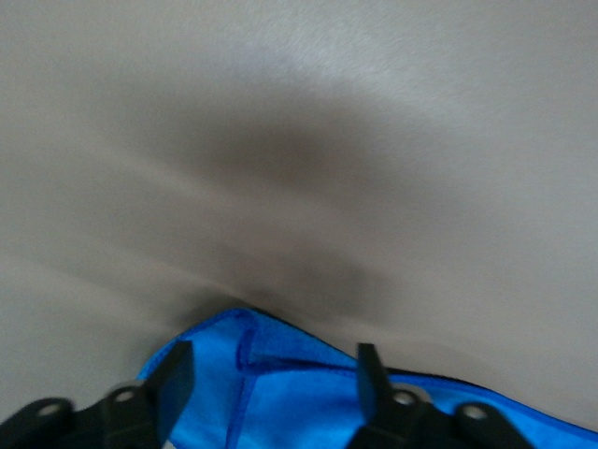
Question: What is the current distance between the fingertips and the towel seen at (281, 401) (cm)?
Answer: 5.7

